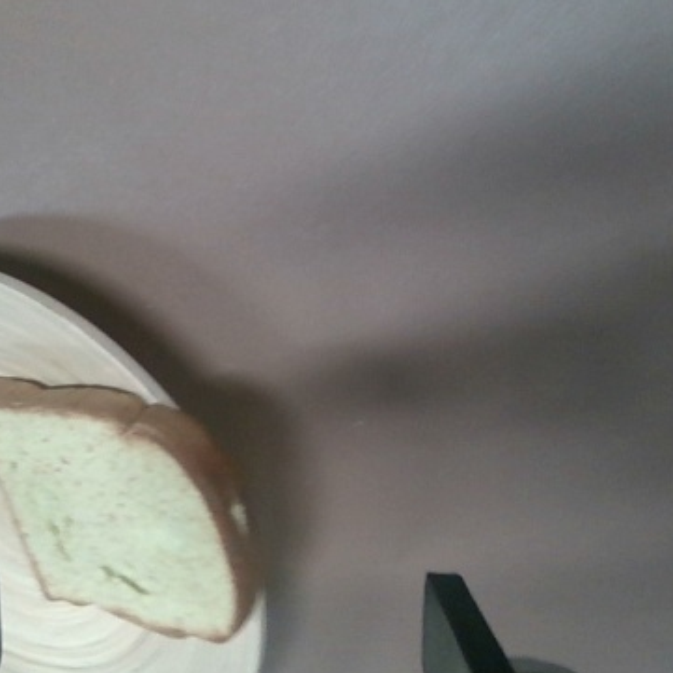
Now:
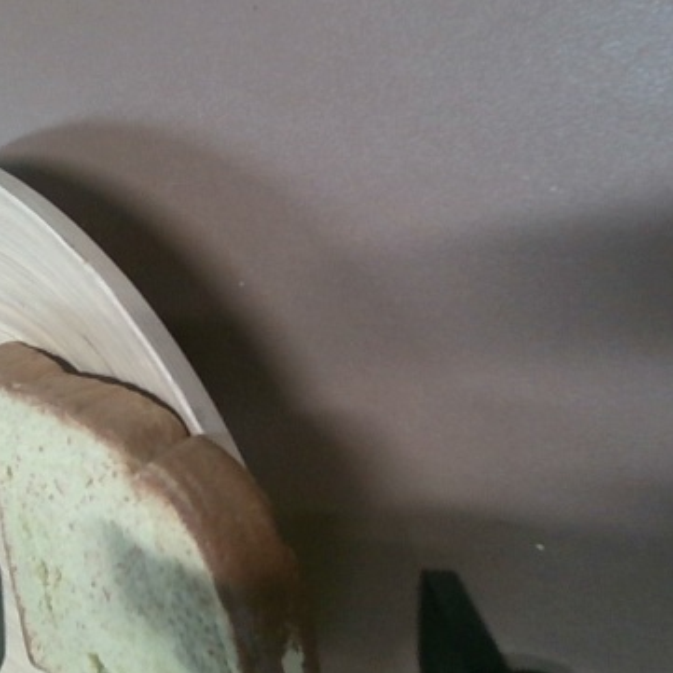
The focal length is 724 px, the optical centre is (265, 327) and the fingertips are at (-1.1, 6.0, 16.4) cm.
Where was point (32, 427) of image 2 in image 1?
[36, 427]
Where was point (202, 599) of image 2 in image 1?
[182, 489]
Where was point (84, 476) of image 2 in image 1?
[86, 446]
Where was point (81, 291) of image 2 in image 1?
[49, 332]
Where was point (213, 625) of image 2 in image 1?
[191, 501]
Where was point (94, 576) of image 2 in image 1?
[100, 510]
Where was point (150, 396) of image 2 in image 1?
[114, 389]
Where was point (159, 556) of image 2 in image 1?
[149, 476]
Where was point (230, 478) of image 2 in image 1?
[182, 421]
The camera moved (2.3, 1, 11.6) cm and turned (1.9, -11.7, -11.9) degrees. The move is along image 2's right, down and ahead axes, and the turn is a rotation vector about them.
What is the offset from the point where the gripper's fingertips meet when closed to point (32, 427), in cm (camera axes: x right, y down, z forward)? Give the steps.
Same point in image 1: (36, 427)
Lens distortion: small
With the camera's turn undone = (36, 427) rotated by (-1.9, 11.7, 11.9) degrees = (172, 414)
Parallax in x = 172 - 32 = 140 px
Pixels from centre = 172 - 265 = -93 px
Depth = (focal length · move right - pixels from centre · move ahead) / parallax = (724 · 2.3 - (-93) · 11.6) / 140 = (1665.2 - (-1078.8)) / 140 = 2744 / 140 = 19.6 cm
Right of the camera = (x - centre x) · depth / focal length = (32 - 265) · 19.6 / 724 = -6.3 cm
Down from the camera = (y - centre y) · depth / focal length = (427 - 327) · 19.6 / 724 = 2.7 cm
Offset = (right, down, depth) - fingertips = (-6.3, 2.7, 19.6) - (-1.1, 6.0, 16.4) = (-5.2, -3.3, 3.2) cm
Between the fingers? no
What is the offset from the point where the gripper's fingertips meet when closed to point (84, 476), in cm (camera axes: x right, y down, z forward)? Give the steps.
Same point in image 1: (86, 446)
Lens distortion: small
With the camera's turn undone = (86, 446) rotated by (-1.9, 11.7, 11.9) degrees = (213, 443)
Parallax in x = 213 - 84 = 129 px
Pixels from centre = 213 - 265 = -52 px
Depth = (focal length · move right - pixels from centre · move ahead) / parallax = (724 · 2.3 - (-52) · 11.6) / 129 = (1665.2 - (-603.2)) / 129 = 2268.4 / 129 = 17.6 cm
Right of the camera = (x - centre x) · depth / focal length = (84 - 265) · 17.6 / 724 = -4.4 cm
Down from the camera = (y - centre y) · depth / focal length = (476 - 327) · 17.6 / 724 = 3.6 cm
Offset = (right, down, depth) - fingertips = (-4.4, 3.6, 17.6) - (-1.1, 6.0, 16.4) = (-3.3, -2.4, 1.2) cm
Between the fingers? no
